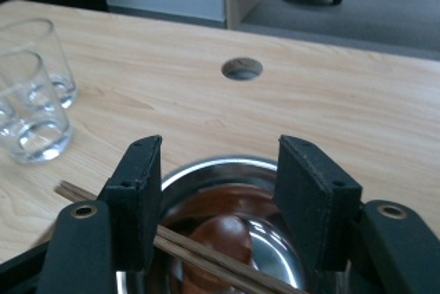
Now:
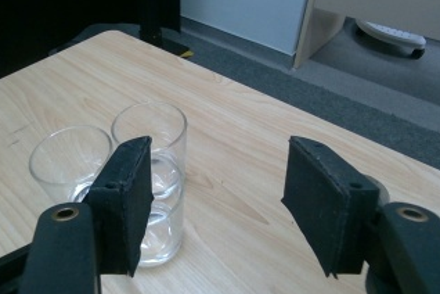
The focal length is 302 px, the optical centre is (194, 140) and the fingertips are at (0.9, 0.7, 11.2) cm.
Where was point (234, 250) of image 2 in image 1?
[120, 133]
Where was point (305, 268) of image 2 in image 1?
[183, 131]
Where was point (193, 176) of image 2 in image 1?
[85, 91]
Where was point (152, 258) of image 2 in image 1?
[43, 156]
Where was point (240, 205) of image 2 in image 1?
[127, 101]
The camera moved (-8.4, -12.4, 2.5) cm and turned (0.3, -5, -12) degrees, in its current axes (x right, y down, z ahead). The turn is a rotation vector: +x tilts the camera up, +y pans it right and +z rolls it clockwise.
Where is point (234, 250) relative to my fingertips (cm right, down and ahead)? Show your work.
In image 1: (120, 133)
Lens distortion: small
With the camera's turn undone = (120, 133) rotated by (-0.3, 5, 12) degrees = (150, 122)
Shift in y = 122 − 250 = -128 px
Pixels from centre = 122 − 140 = -18 px
Depth = (focal length × move down − pixels from centre × move ahead) / shift = (302 × (-12.4) − (-18) × 2.5) / (-128) = (-3744.8 − (-45)) / (-128) = -3699.8 / (-128) = 28.9 cm
Right of the camera = (x − centre x) × depth / focal length = (234 − 194) × 28.9 / 302 = 3.8 cm
Down from the camera = (y − centre y) × depth / focal length = (250 − 140) × 28.9 / 302 = 10.5 cm
From the fingertips = (right, down, depth) − fingertips = (3.8, 10.5, 28.9) − (0.9, 0.7, 11.2) = (2.9, 9.8, 17.7) cm
Between the fingers? no
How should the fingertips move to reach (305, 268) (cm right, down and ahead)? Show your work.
In image 1: (183, 131)
Lens distortion: small
With the camera's turn undone = (183, 131) rotated by (-0.3, 5, 12) degrees = (211, 133)
Shift in y = 133 − 268 = -135 px
Pixels from centre = 133 − 140 = -7 px
Depth = (focal length × move down − pixels from centre × move ahead) / shift = (302 × (-12.4) − (-7) × 2.5) / (-135) = (-3744.8 − (-17.5)) / (-135) = -3727.3 / (-135) = 27.6 cm
Right of the camera = (x − centre x) × depth / focal length = (305 − 194) × 27.6 / 302 = 10.1 cm
Down from the camera = (y − centre y) × depth / focal length = (268 − 140) × 27.6 / 302 = 11.7 cm
From the fingertips = (right, down, depth) − fingertips = (10.1, 11.7, 27.6) − (0.9, 0.7, 11.2) = (9.2, 11.0, 16.4) cm
Between the fingers? no
